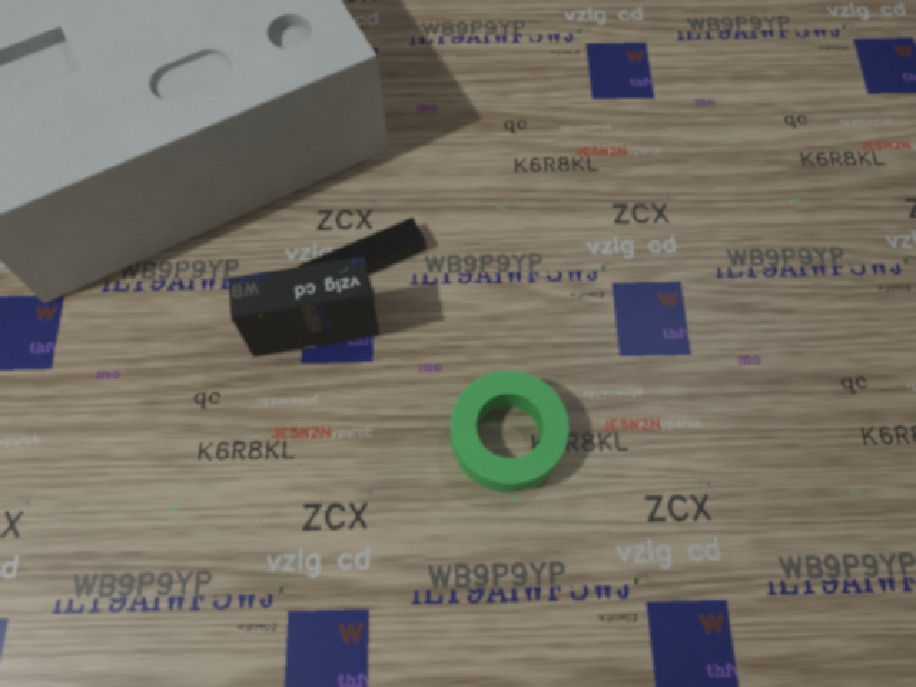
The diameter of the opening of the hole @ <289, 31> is 2.2 cm.
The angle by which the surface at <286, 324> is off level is 90 degrees.
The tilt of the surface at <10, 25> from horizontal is 0 degrees.
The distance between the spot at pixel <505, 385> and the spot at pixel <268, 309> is 11.8 cm.
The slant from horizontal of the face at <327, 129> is 90 degrees.
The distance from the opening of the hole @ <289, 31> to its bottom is 0.8 cm.
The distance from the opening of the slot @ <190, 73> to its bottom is 0.4 cm.
